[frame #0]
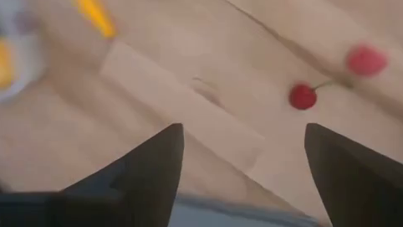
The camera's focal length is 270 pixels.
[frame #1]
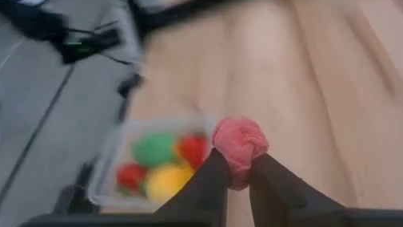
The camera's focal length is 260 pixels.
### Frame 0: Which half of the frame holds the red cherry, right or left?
Right.

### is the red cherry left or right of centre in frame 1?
Left.

